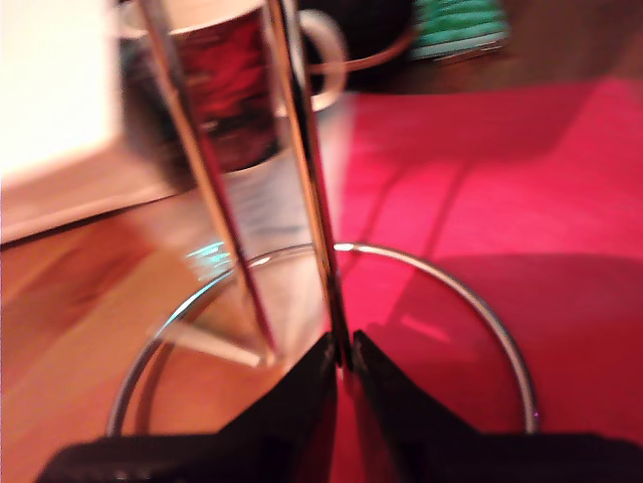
From the camera's point of view, is pixel (208, 375) or pixel (285, 213) farther away? pixel (285, 213)
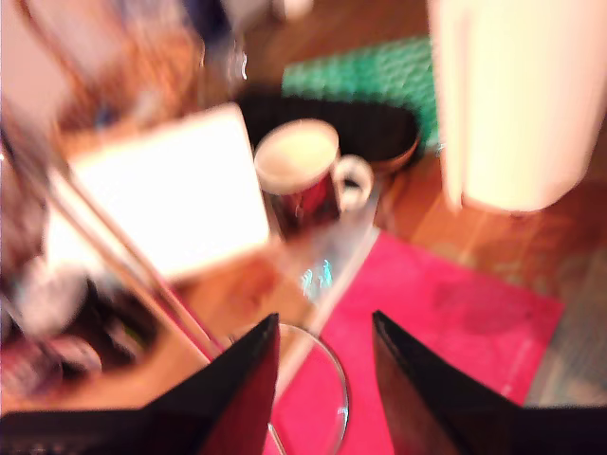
From the camera's point of view, is pixel (542, 156) or pixel (175, 34) farther away? pixel (175, 34)
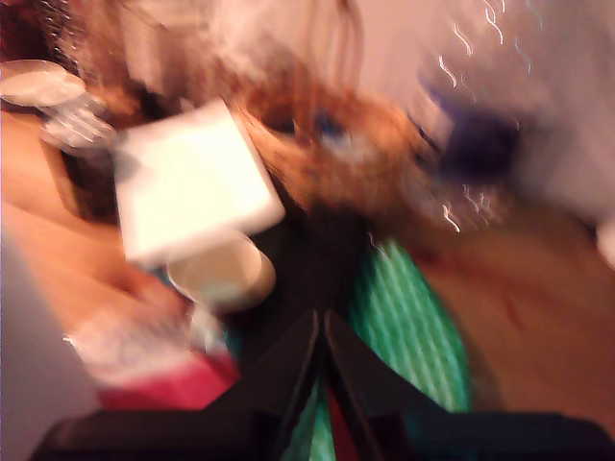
From the camera's point of view, is pixel (27, 60) or pixel (515, 282) farther away? pixel (27, 60)
